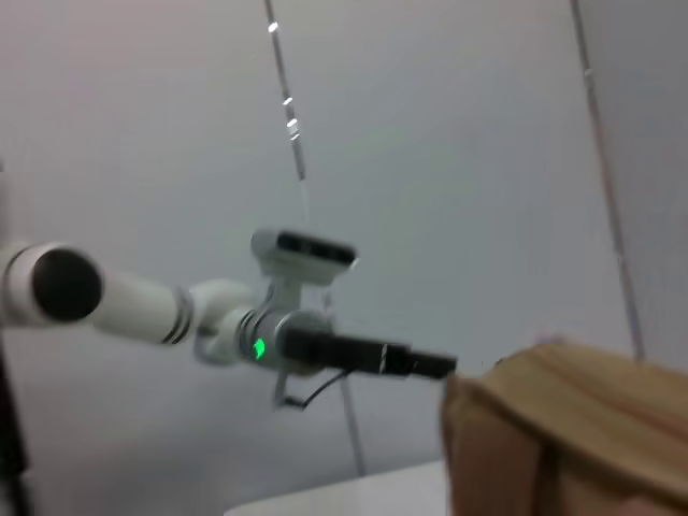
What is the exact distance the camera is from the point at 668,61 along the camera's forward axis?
2.389ft

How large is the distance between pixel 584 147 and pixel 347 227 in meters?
0.334

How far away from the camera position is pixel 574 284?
88.2cm

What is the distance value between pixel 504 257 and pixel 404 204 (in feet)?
0.500

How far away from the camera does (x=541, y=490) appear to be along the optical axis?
0.314 m

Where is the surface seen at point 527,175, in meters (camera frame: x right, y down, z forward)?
(0.235, -0.112, 0.874)

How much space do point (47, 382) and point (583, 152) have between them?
755 millimetres

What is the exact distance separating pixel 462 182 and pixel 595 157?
0.181 m

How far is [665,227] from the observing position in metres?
0.784

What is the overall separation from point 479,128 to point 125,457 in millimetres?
628

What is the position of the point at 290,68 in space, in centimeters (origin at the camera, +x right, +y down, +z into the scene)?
(-7.9, -25.0, 85.3)

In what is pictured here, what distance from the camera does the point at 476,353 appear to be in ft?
2.881

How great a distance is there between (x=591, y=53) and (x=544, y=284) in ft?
1.020

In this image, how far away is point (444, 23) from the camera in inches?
33.97

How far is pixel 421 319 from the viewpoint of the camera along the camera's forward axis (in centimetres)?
87.3

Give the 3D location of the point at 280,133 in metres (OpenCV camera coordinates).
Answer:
(-0.094, -0.165, 0.852)

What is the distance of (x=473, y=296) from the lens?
876mm

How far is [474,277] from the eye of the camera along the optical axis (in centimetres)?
87.5
